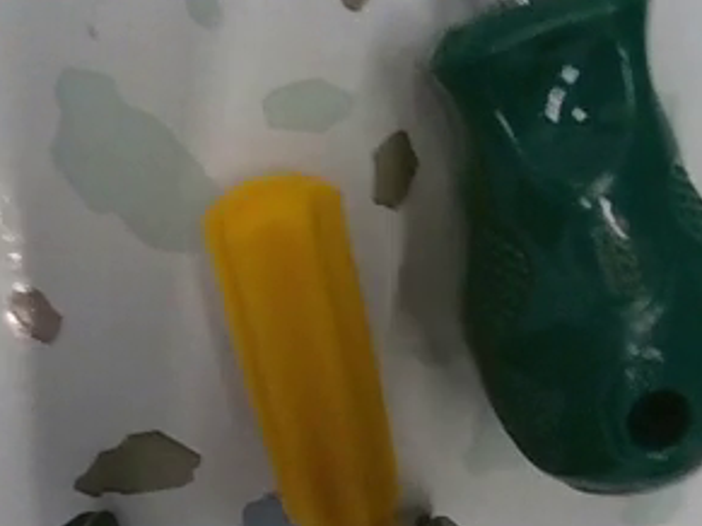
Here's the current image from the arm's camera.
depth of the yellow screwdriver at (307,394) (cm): 12.2
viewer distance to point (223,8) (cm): 12.0
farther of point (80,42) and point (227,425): point (227,425)
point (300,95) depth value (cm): 12.4
